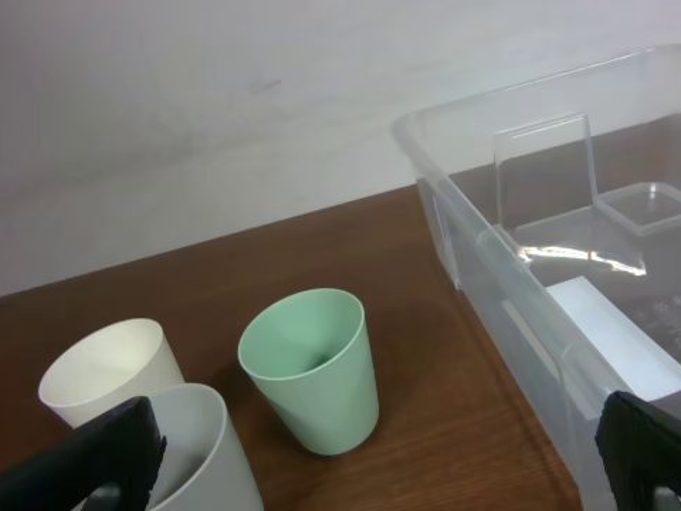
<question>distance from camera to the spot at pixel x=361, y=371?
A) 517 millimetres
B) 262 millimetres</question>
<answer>B) 262 millimetres</answer>
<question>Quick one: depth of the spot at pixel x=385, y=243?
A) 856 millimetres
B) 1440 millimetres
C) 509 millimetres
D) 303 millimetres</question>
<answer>C) 509 millimetres</answer>
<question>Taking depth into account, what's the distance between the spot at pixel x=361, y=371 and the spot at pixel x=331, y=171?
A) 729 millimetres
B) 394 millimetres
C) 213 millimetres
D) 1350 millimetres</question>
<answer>B) 394 millimetres</answer>
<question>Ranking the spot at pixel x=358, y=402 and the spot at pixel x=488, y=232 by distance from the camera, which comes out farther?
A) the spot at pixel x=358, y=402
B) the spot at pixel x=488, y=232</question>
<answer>A) the spot at pixel x=358, y=402</answer>
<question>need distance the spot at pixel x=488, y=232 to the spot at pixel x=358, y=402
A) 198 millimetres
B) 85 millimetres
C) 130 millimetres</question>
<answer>C) 130 millimetres</answer>
